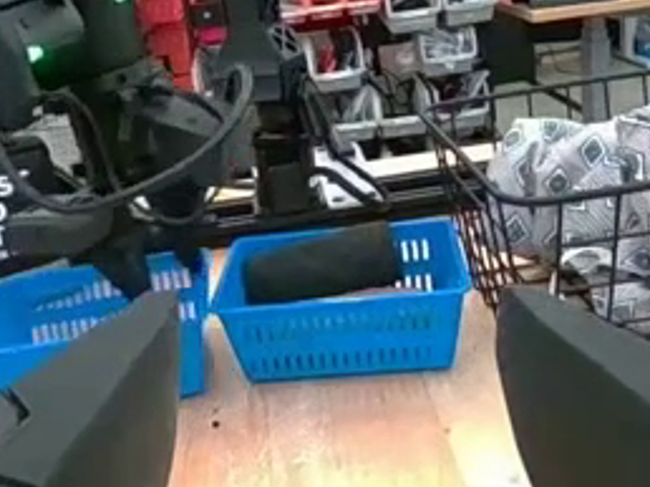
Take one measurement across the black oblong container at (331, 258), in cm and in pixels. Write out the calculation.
Real size ≈ 10.5 cm
Edges: (242, 280), (396, 251)
Size in pixels = √((396 − 242)² + (280 − 251)²) = 157 px
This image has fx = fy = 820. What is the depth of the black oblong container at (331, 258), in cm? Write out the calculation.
Distance from the camera = focal length × real size ÷ size in pixels = 820 × 10.5 ÷ 157 = 54.8 cm
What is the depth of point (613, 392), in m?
0.077
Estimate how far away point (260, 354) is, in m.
0.477
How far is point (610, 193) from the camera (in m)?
0.385
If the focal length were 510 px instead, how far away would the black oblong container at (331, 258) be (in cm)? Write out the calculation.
Distance from the camera = focal length × real size ÷ size in pixels = 510 × 10.5 ÷ 157 = 34.1 cm
